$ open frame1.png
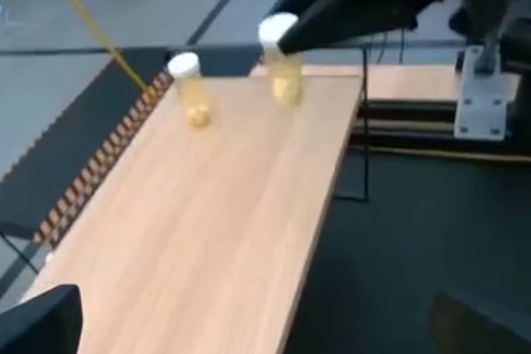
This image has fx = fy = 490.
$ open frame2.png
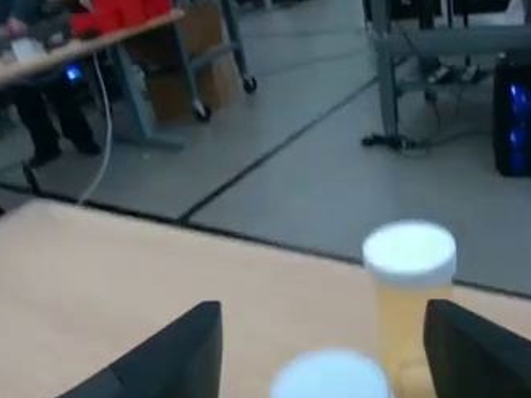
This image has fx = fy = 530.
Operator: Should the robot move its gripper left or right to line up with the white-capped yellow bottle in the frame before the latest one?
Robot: Left.
